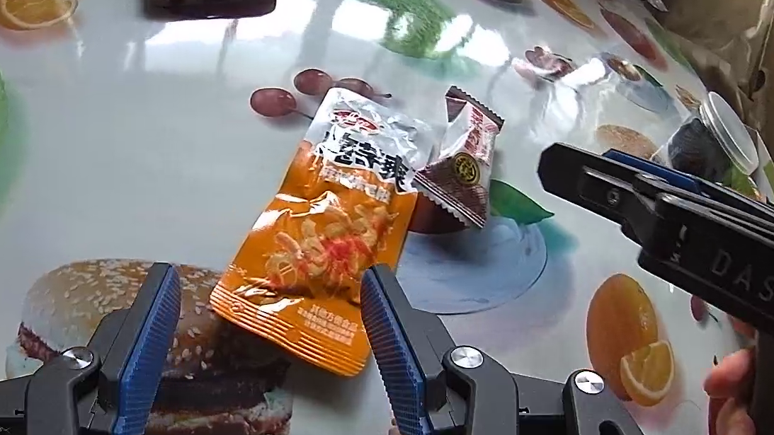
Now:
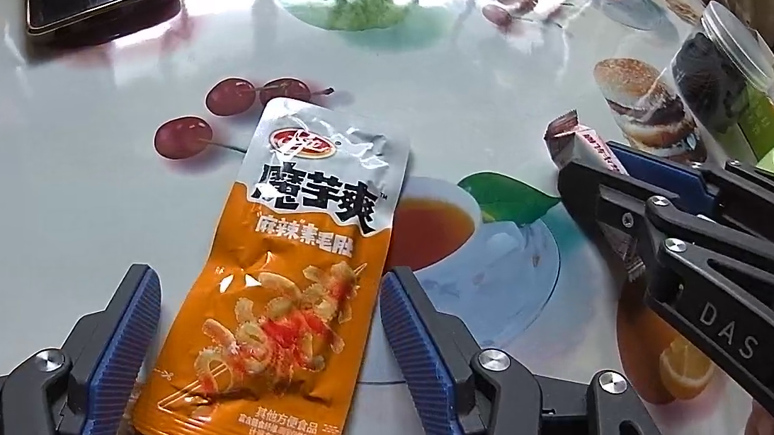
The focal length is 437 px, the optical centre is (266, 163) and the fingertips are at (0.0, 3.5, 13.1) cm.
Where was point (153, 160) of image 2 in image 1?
[247, 113]
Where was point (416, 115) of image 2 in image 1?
[447, 126]
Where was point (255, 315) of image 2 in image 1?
[317, 233]
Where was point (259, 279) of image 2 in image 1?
[321, 208]
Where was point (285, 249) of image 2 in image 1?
[340, 190]
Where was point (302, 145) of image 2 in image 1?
[355, 122]
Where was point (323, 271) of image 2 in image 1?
[368, 210]
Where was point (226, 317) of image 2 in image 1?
[294, 232]
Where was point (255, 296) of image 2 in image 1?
[317, 219]
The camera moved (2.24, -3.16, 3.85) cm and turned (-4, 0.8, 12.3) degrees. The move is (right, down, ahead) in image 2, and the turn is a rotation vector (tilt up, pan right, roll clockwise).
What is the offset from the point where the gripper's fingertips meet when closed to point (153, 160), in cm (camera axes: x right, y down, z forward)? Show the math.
Same point in image 1: (247, 113)
Lens distortion: small
With the camera's turn undone = (247, 113) rotated by (4, -0.8, -12.3) degrees = (227, 88)
Disparity in x = 227 - 153 = 74 px
Pixels from centre = 227 - 266 = -39 px
Depth = (focal length * move right - pixels from centre * move ahead) / disparity = (437 * 2.24 - (-39) * 3.85) / 74 = (978.88 - (-150.15)) / 74 = 1129.03 / 74 = 15.3 cm
Right of the camera = (x - centre x) * depth / focal length = (153 - 266) * 15.3 / 437 = -4.0 cm
Down from the camera = (y - centre y) * depth / focal length = (160 - 163) * 15.3 / 437 = -0.1 cm
Offset = (right, down, depth) - fingertips = (-4.0, -0.1, 15.3) - (0.0, 3.5, 13.1) = (-4.0, -3.6, 2.2) cm
Between the fingers? no
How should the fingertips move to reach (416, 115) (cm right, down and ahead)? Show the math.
Same point in image 1: (447, 126)
Lens distortion: small
With the camera's turn undone = (447, 126) rotated by (4, -0.8, -12.3) degrees = (427, 58)
Disparity in y = 58 - 115 = -57 px
Pixels from centre = 58 - 163 = -105 px
Depth = (focal length * move down - pixels from centre * move ahead) / disparity = (437 * (-3.16) - (-105) * 3.85) / (-57) = (-1380.92 - (-404.25)) / (-57) = -976.67 / (-57) = 17.1 cm
Right of the camera ~ 6.1 cm
Down from the camera ~ -2.0 cm
Offset = (right, down, depth) - fingertips = (6.1, -2.0, 17.1) - (0.0, 3.5, 13.1) = (6.1, -5.5, 4.0) cm
Between the fingers? no
